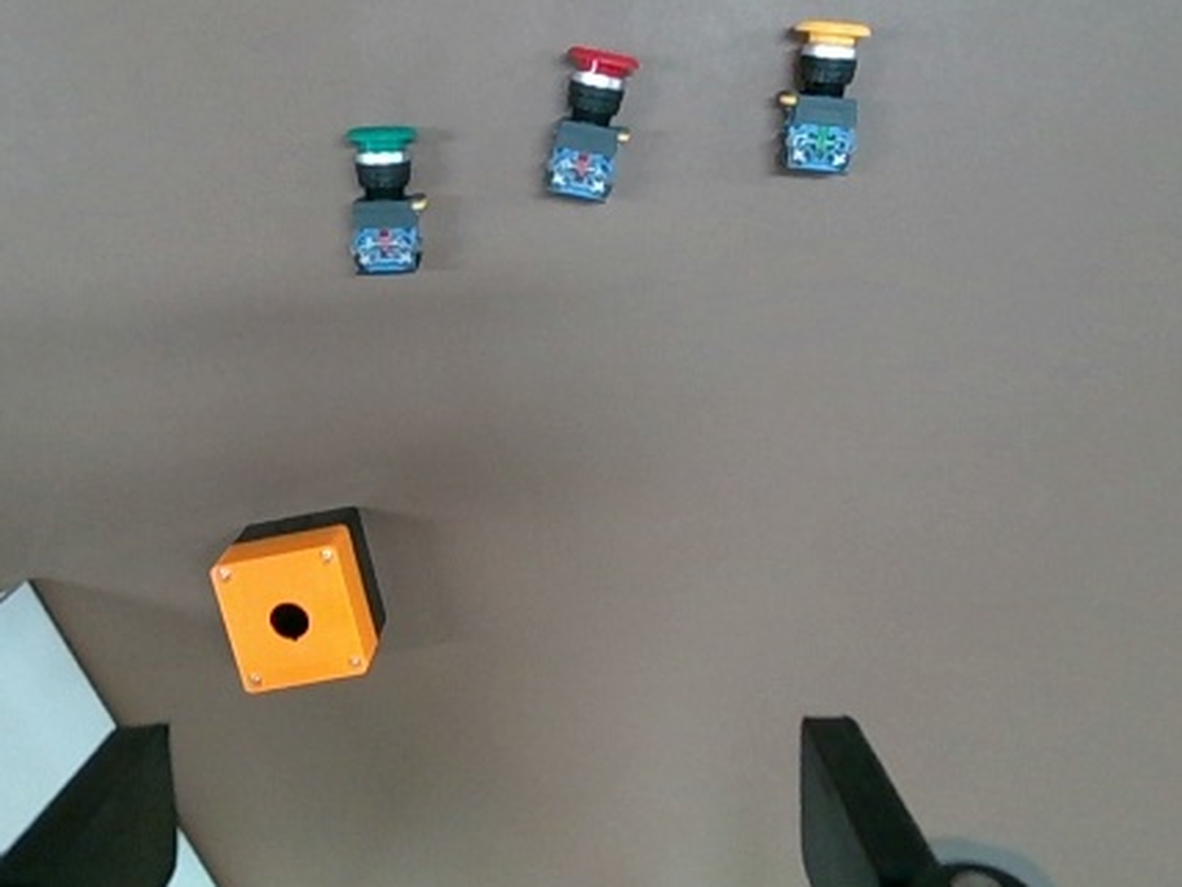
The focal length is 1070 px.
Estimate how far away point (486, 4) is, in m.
0.571
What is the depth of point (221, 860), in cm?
69.5
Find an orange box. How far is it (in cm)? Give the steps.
Location: (304, 610)
Edge pixels: (223, 615), (375, 588)
Size in pixels = sqrt((375 - 223)^2 + (615 - 588)^2) = 154 px
Real size ≈ 8.4 cm
Depth = focal length * real size / size in pixels = 1070 * 8.4 / 154 = 58.4 cm
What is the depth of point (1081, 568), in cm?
63.8
